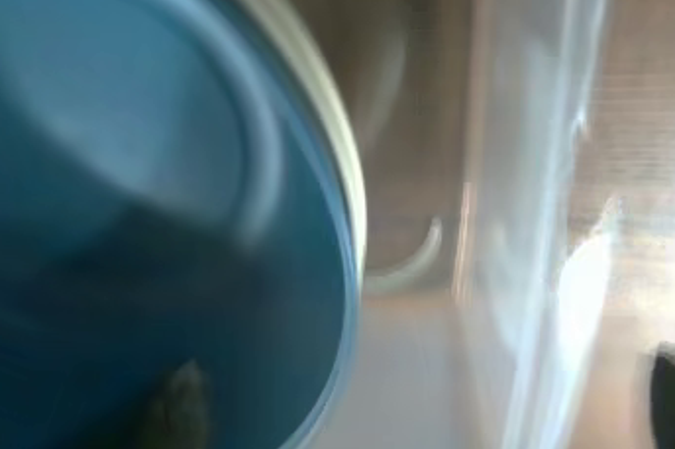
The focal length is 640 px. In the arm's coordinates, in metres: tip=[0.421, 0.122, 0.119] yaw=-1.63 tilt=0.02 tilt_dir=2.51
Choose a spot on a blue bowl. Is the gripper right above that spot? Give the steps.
Blue bowl: at (67, 214)
Going straight down, the gripper lands at: (414, 97)
Offset right in the picture ≈ -0.108 m
Offset up in the picture ≈ -0.028 m
Picture right, in the arm's axes = (cos(yaw), sin(yaw)) = (cos(-1.63), sin(-1.63)) = (-0.059, -0.998)
Picture up, in the arm's axes = (-sin(yaw), cos(yaw)) = (0.998, -0.059)
Move = offset right × picture right + offset up × picture up = -0.108 × (-0.059, -0.998) + (-0.028) × (0.998, -0.059) = (-0.022, 0.109) m
Goal = tip + move = (0.421, 0.122) + (-0.022, 0.109) = (0.399, 0.231) m
Length of the move = √((-0.022)² + 0.109²) = 0.111 m
Lined up (within 0.02 m)? 0.111 ≥ 0.02, so no
